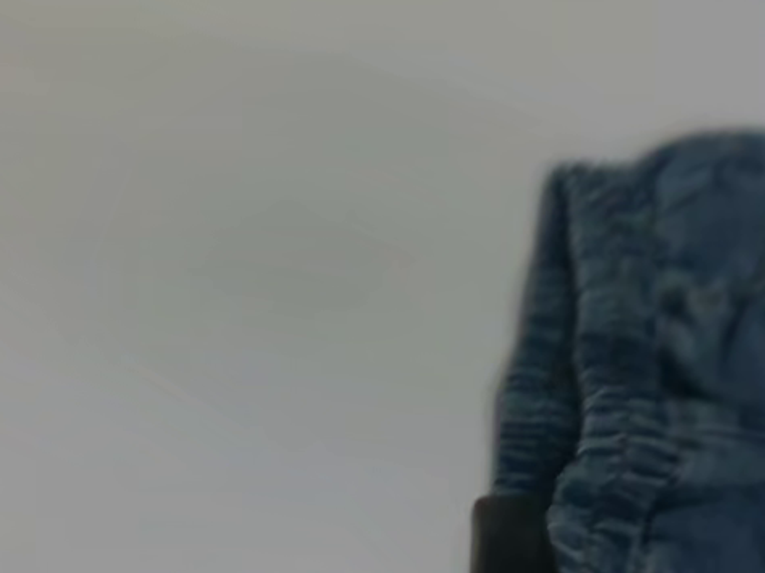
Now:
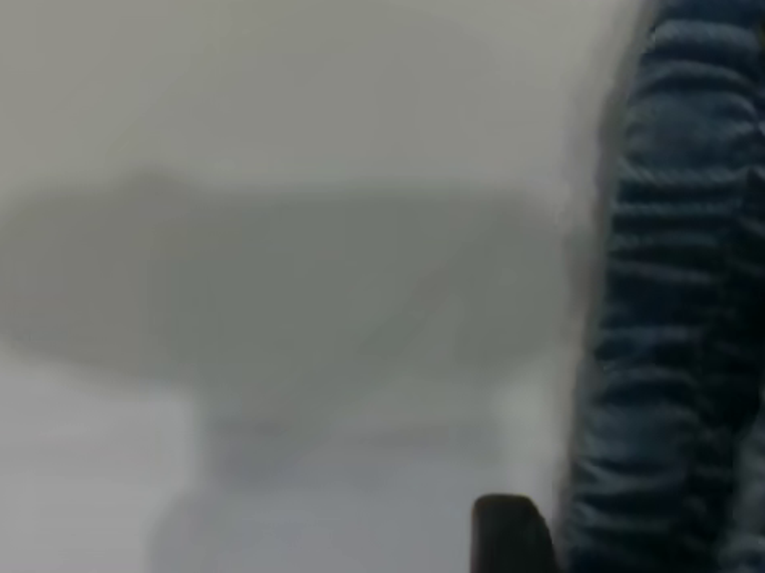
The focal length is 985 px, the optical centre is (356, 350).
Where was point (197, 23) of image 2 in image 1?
[353, 378]
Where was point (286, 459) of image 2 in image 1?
[378, 534]
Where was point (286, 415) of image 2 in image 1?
[379, 518]
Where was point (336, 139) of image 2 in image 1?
[400, 420]
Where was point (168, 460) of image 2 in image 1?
[336, 530]
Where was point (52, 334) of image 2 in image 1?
[298, 480]
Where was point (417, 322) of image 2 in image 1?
[428, 488]
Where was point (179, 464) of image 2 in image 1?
[340, 532]
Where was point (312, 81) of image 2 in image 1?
[392, 399]
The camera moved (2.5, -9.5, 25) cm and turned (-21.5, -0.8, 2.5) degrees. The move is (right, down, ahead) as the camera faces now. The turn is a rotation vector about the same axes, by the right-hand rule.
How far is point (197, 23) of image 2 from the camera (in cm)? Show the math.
Same point in image 1: (353, 378)
Lens distortion: small
Corrected for the turn = (353, 378) rotated by (21.5, 0.8, -2.5) degrees = (360, -6)
Parallax in x = 360 - 197 = 163 px
Pixels from centre = 360 - 356 = 4 px
Depth = (focal length × move right - pixels from centre × move ahead) / parallax = (985 × 2.5 - 4 × 25) / 163 = (2462.5 - 100) / 163 = 2362.5 / 163 = 14.5 cm
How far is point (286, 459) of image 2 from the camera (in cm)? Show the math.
Same point in image 1: (378, 534)
Lens distortion: small
Corrected for the turn = (378, 534) rotated by (21.5, 0.8, -2.5) degrees = (392, 159)
Parallax in y = 159 - 459 = -300 px
Pixels from centre = 159 - 350 = -191 px
Depth = (focal length × move down - pixels from centre × move ahead) / parallax = (985 × (-9.5) - (-191) × 25) / (-300) = (-9357.5 - (-4775)) / (-300) = -4582.5 / (-300) = 15.3 cm
